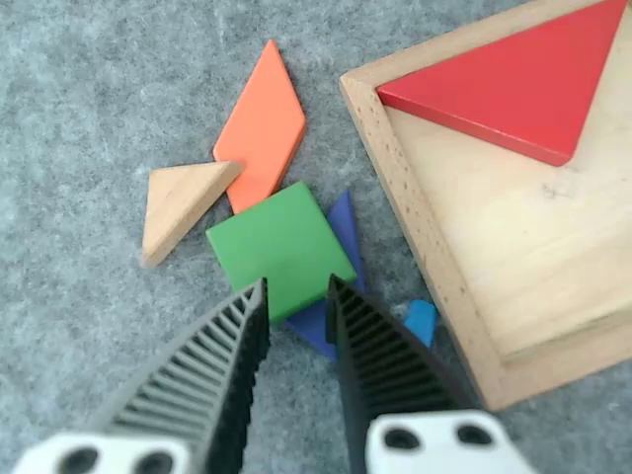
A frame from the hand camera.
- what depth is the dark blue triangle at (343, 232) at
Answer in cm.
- 14.7 cm
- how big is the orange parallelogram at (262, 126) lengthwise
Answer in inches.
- 1.9 in
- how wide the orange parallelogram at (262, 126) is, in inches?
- 1.1 in
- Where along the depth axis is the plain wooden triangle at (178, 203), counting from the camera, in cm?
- 15.3 cm
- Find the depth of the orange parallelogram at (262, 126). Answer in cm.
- 15.7 cm
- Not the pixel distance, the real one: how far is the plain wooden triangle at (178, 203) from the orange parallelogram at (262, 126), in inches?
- 1.6 in
